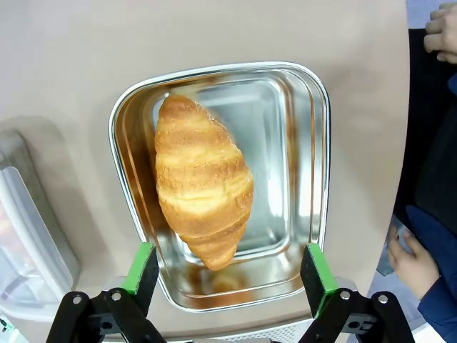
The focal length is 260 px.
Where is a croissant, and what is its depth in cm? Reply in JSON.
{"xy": [201, 189], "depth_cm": 15.8}
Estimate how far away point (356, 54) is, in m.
0.180
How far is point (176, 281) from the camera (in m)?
0.204
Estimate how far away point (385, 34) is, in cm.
17.3
